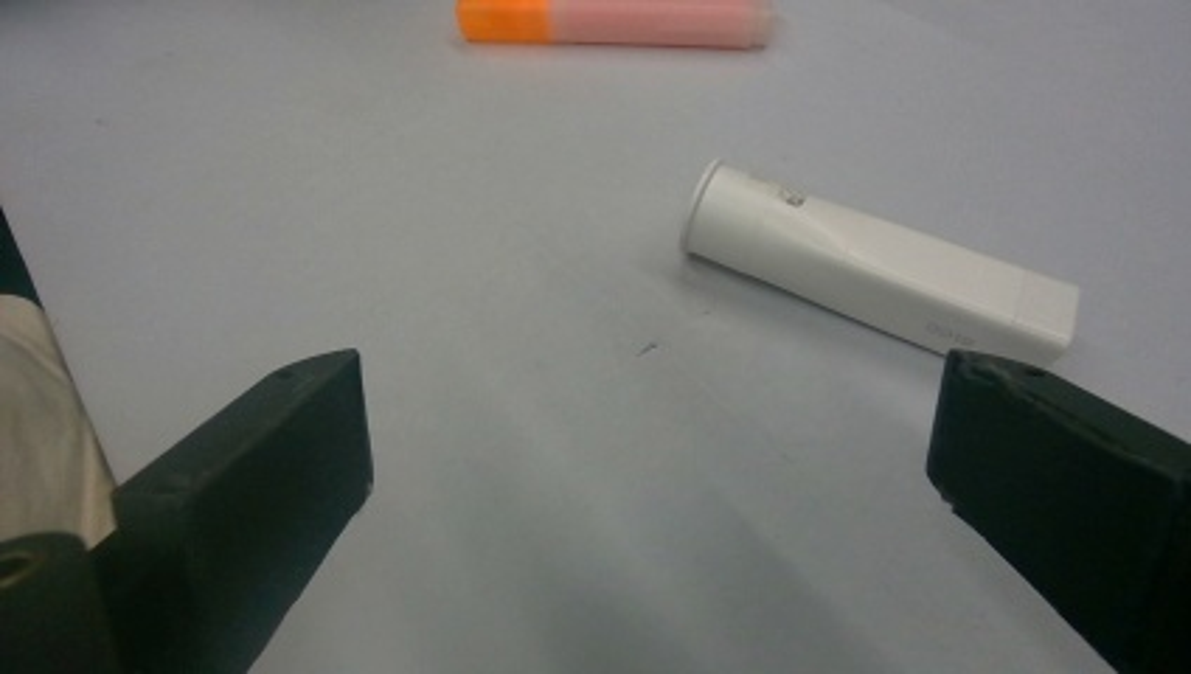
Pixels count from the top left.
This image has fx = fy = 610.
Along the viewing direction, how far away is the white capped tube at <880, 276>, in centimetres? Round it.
14 centimeters
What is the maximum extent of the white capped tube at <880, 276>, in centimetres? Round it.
9 centimeters
